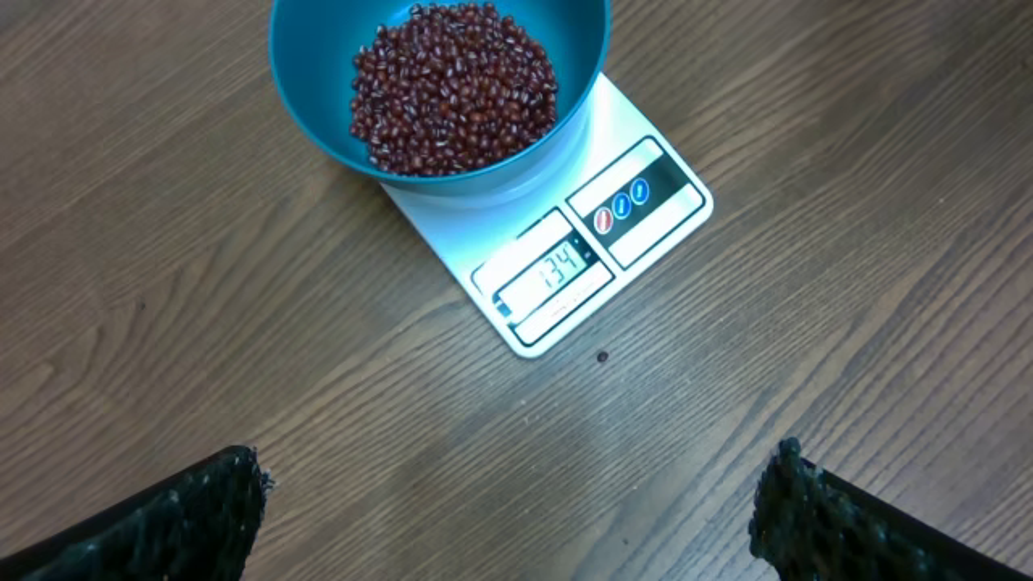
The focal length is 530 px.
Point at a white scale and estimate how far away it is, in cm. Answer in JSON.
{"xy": [560, 234], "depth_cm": 31.1}
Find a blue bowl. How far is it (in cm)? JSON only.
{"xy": [320, 29], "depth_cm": 28.1}
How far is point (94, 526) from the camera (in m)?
0.06
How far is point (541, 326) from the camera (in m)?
0.30
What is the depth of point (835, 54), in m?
0.35
